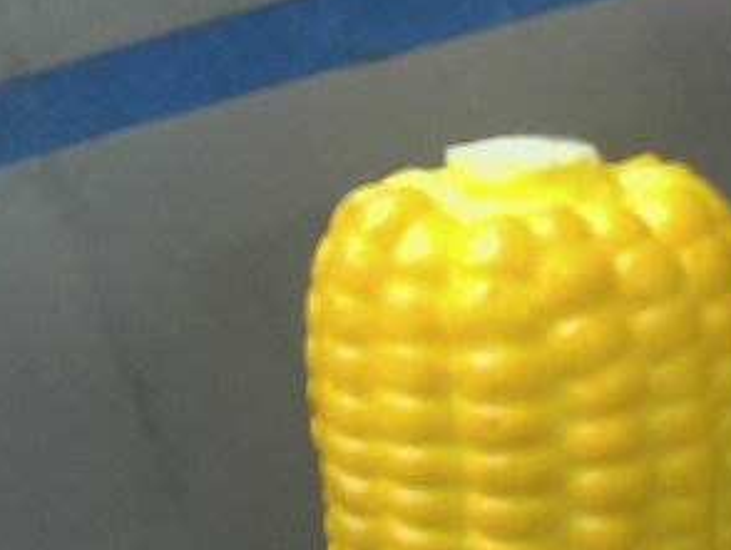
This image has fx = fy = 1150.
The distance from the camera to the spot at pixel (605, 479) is 11 cm.
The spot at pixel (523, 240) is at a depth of 11 cm.
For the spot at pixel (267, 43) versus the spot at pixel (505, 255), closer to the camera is the spot at pixel (505, 255).
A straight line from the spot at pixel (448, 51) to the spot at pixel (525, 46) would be 1 cm long.
